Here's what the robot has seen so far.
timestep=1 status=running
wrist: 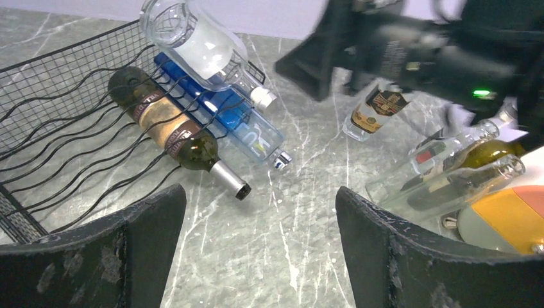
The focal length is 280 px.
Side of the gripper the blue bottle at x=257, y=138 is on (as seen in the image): left
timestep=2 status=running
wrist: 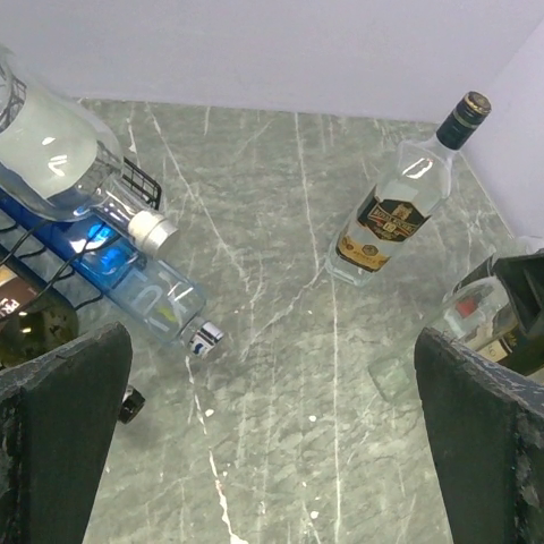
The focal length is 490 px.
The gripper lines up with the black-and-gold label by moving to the right.
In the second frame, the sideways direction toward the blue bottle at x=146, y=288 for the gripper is left.
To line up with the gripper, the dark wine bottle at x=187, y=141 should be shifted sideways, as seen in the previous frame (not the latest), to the right.
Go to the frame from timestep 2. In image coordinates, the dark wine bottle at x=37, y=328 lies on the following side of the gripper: left.
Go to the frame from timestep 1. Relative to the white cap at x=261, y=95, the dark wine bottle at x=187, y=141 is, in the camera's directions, 11.6 cm to the left, 6.4 cm down and 3.1 cm forward.
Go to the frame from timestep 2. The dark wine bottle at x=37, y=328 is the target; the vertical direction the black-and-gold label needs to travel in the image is down.
